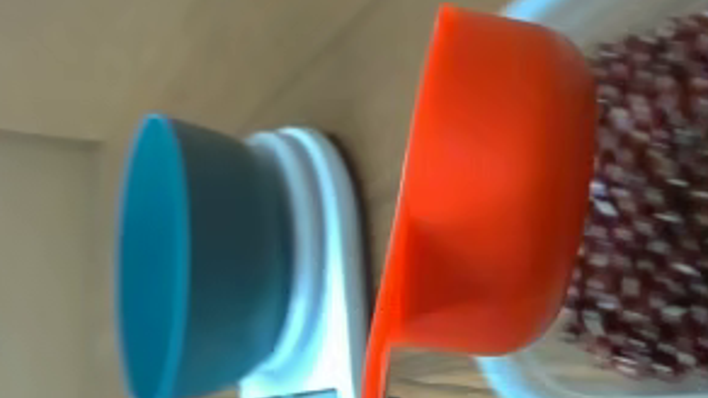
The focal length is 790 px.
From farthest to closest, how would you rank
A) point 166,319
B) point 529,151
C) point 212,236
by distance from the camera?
point 166,319 → point 212,236 → point 529,151

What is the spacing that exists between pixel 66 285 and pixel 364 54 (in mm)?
868

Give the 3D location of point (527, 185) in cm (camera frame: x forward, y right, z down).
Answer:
(11.7, 2.6, -0.2)

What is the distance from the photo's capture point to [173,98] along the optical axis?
82.7 centimetres

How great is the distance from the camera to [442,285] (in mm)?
116

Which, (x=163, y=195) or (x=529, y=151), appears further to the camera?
(x=163, y=195)

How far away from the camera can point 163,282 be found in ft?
1.71

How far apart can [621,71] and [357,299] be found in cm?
23.2

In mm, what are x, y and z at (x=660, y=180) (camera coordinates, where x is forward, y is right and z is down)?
(200, 79, -5)

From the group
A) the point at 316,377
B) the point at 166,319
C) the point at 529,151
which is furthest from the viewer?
the point at 166,319

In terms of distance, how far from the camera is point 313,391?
432mm

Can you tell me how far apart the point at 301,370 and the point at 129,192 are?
0.542ft

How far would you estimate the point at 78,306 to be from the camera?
3.874ft

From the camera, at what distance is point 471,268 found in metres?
0.12

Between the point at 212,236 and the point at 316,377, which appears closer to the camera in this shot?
the point at 212,236

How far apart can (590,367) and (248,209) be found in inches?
9.08

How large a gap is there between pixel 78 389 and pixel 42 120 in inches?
15.69

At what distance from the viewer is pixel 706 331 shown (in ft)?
0.61

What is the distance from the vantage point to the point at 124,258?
0.52 m

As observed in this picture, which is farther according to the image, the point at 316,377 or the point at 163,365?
the point at 163,365

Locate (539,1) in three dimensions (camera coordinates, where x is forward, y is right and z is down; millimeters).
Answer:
(205, 49, -52)

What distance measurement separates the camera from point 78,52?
0.87 m

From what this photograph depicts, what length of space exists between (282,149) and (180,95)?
394 mm
